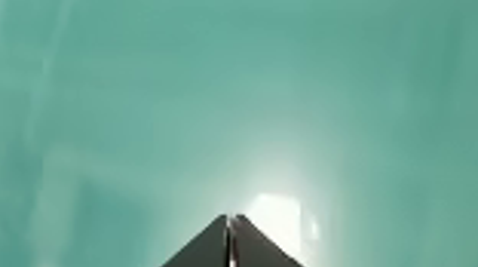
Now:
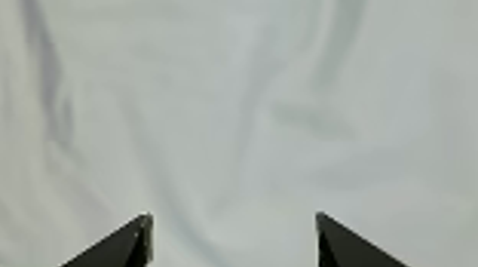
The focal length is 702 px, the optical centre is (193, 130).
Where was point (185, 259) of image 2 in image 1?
out of view
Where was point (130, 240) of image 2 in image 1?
on the gripper
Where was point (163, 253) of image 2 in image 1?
out of view
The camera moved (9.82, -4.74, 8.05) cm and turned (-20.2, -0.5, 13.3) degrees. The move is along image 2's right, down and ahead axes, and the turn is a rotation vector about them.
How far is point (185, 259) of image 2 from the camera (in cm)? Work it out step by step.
In image 1: out of view, so can't triangulate
Estimated depth ≈ 42.2 cm
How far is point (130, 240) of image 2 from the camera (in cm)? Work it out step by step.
In image 1: it moves with the camera, so can't triangulate
Estimated depth ≈ 14.8 cm
